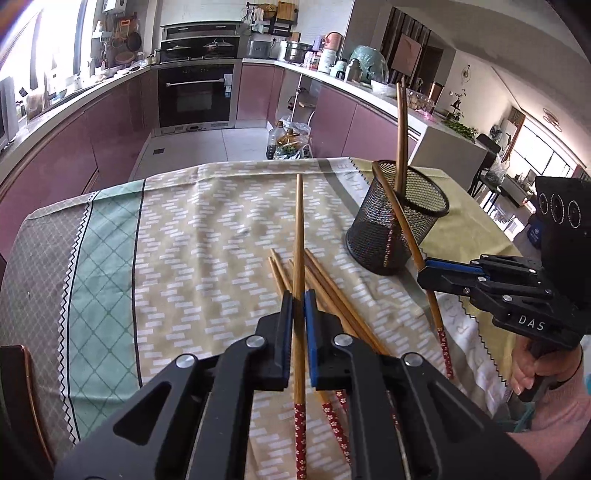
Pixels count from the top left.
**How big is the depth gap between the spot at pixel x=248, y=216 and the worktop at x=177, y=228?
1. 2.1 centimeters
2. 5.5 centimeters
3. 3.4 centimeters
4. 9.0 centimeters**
3

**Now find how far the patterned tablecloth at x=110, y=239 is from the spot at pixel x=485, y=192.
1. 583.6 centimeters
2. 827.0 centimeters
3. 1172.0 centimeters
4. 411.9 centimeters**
4

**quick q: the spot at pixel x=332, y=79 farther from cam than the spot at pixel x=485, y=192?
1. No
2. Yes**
1

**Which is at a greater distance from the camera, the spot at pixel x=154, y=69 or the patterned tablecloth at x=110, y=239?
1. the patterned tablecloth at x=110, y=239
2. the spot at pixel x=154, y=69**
2

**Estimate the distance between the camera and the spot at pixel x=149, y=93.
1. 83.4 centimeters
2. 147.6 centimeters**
2

